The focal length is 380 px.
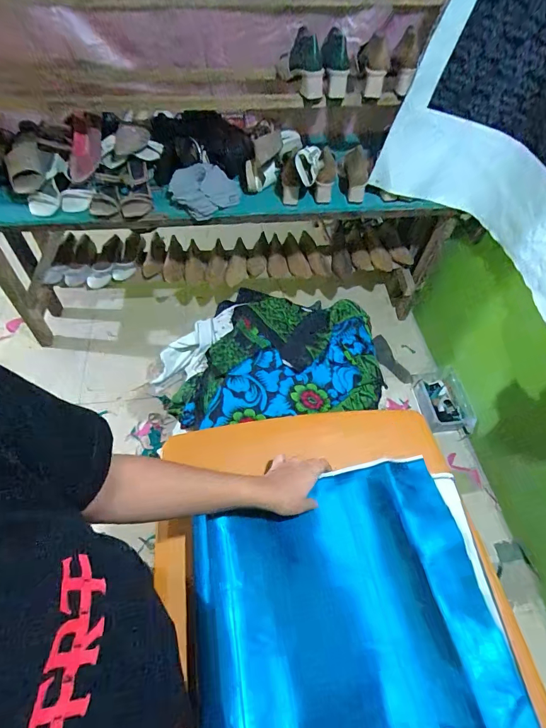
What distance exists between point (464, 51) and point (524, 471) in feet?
3.906

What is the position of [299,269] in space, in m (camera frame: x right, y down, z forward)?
(0.106, -0.384, 1.553)

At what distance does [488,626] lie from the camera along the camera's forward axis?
47.5cm

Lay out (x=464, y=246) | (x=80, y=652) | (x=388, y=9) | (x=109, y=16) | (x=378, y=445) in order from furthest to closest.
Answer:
(x=464, y=246)
(x=388, y=9)
(x=109, y=16)
(x=378, y=445)
(x=80, y=652)

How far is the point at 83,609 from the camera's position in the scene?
210mm

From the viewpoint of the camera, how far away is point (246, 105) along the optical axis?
3.497 ft

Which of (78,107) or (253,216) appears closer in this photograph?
(78,107)

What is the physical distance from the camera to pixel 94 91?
101.4 centimetres

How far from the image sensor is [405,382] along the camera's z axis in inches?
62.00

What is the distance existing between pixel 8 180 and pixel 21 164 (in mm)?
53

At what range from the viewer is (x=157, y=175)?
118.8 cm

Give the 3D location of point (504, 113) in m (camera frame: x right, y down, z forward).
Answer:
(0.600, -0.651, 0.995)

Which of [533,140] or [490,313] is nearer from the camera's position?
[533,140]

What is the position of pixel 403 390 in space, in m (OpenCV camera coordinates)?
(0.510, 0.105, 1.502)

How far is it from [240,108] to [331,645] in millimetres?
1236

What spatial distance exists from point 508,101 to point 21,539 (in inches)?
51.76

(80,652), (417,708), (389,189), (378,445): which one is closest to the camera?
(80,652)

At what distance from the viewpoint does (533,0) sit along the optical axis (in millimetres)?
825

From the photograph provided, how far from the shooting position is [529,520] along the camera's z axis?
1194 mm

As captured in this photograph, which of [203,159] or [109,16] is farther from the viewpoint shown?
[203,159]

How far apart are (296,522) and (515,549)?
1.052m

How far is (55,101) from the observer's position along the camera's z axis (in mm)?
959

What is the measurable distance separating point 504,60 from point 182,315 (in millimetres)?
1422
